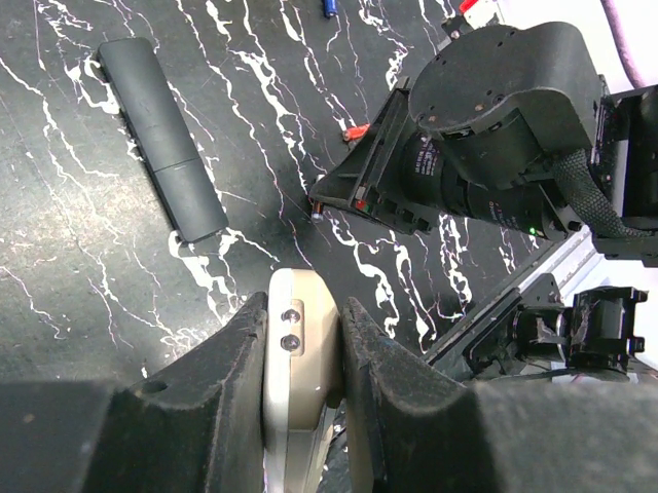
<question>From where this photo was taken, how far away is the spot at pixel (546,133) in metres?</question>
<answer>0.193 m</answer>
<question>Report the point-to-point distance between the spot at pixel (546,133) and the spot at pixel (538,190). Answer in metres.</question>
<answer>0.043 m</answer>
<question>How far does the spot at pixel (538,190) lie from the point of view of this shot in metres?</question>
<answer>0.229 m</answer>
<question>What's the camera depth reading for the spot at pixel (434,350) in metres?</question>
<answer>0.459 m</answer>
